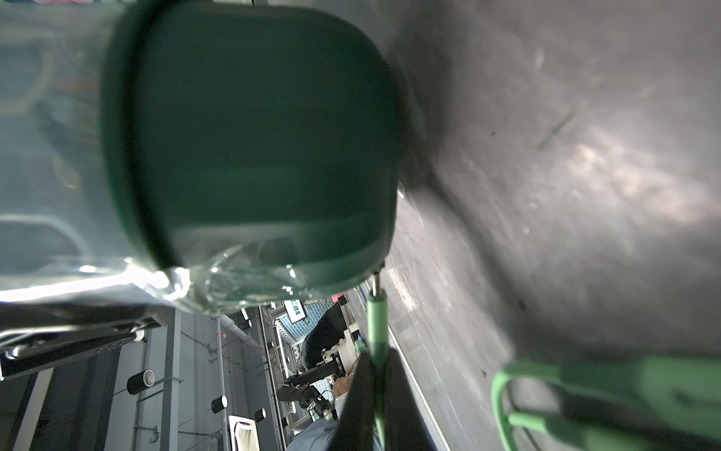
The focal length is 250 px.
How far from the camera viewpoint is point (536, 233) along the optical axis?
0.193ft

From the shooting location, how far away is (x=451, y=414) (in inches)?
7.08

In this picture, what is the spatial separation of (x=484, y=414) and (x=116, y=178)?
0.530 feet

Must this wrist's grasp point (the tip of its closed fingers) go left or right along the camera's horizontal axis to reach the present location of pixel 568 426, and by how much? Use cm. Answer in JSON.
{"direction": "right", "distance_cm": 5.2}

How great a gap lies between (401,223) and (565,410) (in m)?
0.089

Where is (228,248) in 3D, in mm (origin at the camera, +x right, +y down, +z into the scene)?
(-34, 6, 59)

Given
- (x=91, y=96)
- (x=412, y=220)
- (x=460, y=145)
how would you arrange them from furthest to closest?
(x=412, y=220), (x=460, y=145), (x=91, y=96)

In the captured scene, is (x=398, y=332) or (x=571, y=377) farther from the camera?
(x=398, y=332)

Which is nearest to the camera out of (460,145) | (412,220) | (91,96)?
(91,96)

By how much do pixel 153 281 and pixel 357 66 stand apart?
70 mm

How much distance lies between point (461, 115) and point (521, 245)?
0.035 metres

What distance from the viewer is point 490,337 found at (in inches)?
3.68

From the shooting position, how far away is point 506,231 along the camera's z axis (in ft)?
0.220

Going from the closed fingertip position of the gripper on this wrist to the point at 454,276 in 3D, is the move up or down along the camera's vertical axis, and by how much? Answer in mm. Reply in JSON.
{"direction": "up", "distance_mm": 29}

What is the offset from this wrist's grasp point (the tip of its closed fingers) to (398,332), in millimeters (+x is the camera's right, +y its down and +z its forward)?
(26, 53, 155)

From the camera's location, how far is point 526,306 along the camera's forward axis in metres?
0.071

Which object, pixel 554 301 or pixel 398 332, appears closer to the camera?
pixel 554 301

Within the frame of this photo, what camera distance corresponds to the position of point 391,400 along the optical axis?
0.224 feet

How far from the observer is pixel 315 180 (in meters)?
0.060

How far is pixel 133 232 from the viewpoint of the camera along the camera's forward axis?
0.053 metres

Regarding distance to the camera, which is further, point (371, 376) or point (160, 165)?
point (371, 376)

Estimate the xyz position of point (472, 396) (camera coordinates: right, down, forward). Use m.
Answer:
(0.052, 0.085, 0.130)

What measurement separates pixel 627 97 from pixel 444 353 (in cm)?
14.1

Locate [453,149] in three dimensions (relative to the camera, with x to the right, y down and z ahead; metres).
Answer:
(0.024, -0.019, 0.075)

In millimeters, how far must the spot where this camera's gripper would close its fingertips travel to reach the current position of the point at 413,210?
61

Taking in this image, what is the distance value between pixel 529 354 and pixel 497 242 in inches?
1.36

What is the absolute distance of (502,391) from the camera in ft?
0.318
